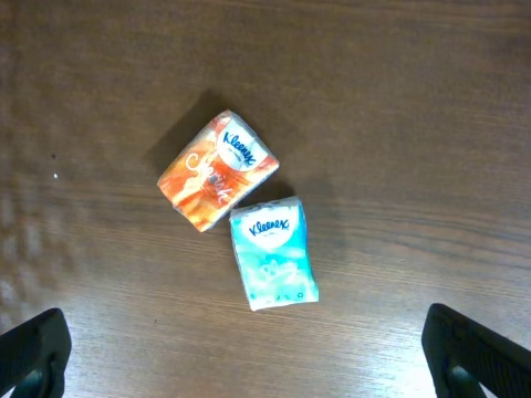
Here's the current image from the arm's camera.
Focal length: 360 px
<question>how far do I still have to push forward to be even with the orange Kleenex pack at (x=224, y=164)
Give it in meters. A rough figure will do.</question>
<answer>About 0.17 meters along the axis.</answer>
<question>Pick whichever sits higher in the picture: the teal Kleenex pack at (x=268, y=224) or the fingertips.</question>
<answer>In the picture, the teal Kleenex pack at (x=268, y=224) appears higher than the fingertips.</answer>
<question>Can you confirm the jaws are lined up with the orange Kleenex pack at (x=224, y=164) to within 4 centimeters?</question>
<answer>yes</answer>
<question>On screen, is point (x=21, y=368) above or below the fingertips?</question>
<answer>In the image, point (x=21, y=368) is below the fingertips.</answer>
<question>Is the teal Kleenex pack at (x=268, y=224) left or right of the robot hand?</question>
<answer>Right for the teal Kleenex pack at (x=268, y=224).</answer>
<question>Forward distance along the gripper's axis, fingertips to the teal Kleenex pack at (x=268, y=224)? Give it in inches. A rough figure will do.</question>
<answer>Roughly 6 inches ahead of the tips.</answer>
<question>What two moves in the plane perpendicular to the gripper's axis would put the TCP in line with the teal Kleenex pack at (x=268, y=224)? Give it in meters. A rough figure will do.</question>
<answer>Shift 0.01 meters right and 0.05 meters down.</answer>
